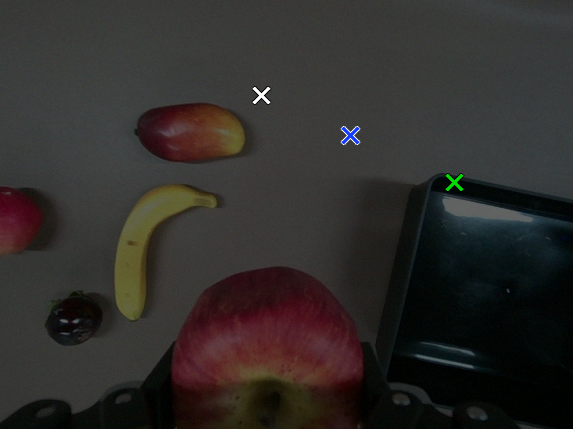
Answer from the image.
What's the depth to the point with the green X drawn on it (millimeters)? Estimated at 416 millimeters.
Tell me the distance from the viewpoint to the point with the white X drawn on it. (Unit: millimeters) 477 millimeters.
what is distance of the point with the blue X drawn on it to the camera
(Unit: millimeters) About 482 millimeters from the camera.
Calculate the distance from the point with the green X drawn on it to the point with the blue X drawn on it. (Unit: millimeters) It comes to 137 millimeters.
